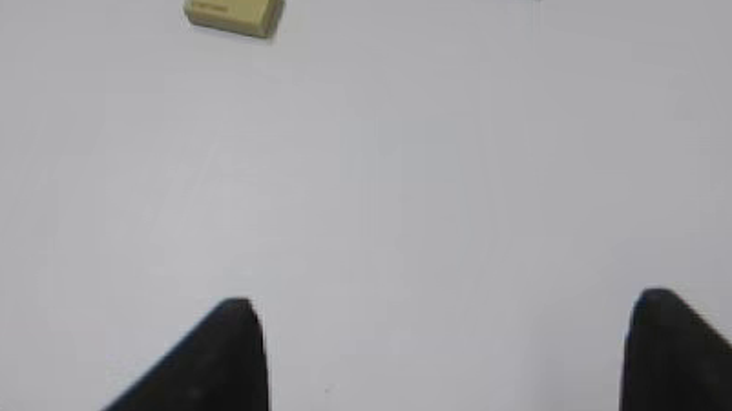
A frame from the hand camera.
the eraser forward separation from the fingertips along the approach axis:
9.9 inches
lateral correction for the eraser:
3.2 inches left
